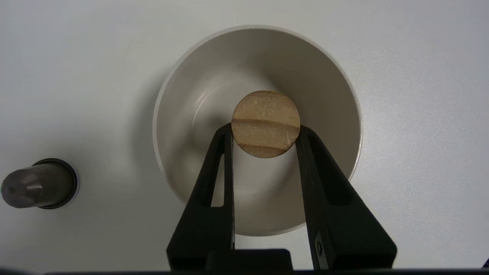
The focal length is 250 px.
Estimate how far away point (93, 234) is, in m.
0.181
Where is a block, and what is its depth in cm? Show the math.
Pixel: (265, 123)
Edges: (230, 124), (300, 124)
Size in pixels = 300 - 230 = 70 px
Physical size: about 3.3 cm
Distance from the camera = focal length * physical size / size in pixels = 250 * 3.3 / 70 = 11.8 cm
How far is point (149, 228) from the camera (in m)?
0.184
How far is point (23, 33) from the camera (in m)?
0.186
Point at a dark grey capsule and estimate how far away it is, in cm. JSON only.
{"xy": [38, 183], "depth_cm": 15.5}
